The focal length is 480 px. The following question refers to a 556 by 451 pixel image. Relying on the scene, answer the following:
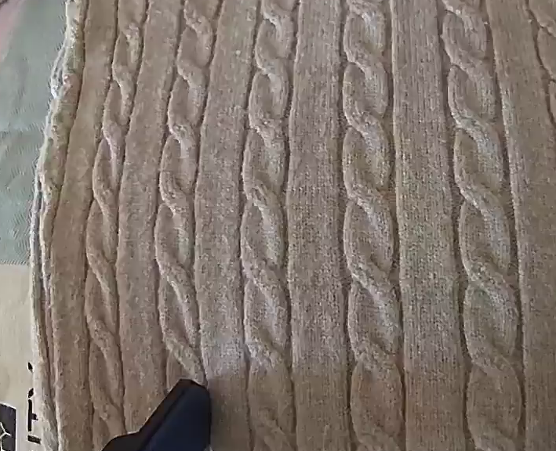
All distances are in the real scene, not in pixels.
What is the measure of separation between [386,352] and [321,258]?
2.8 centimetres

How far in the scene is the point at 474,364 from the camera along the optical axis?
0.338 ft

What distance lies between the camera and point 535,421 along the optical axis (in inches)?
3.76

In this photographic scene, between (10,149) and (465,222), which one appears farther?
(10,149)

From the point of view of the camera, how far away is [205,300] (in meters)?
0.127

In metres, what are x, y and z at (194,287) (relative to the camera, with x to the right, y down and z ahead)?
(-0.023, 0.016, 0.129)

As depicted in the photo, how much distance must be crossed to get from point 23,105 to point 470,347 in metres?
0.176

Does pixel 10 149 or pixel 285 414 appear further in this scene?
pixel 10 149

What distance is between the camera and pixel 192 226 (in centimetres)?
13.3

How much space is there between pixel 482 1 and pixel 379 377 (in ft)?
0.379

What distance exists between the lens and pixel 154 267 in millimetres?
134

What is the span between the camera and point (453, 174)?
0.382 ft

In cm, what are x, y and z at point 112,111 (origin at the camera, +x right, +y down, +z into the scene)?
(-5.7, -3.8, 15.4)

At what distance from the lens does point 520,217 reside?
0.108m

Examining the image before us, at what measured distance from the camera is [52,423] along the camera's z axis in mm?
130

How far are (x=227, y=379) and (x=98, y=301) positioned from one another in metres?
0.047

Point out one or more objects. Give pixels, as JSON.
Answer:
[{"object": "beige cable-knit sweater", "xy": [415, 127]}]
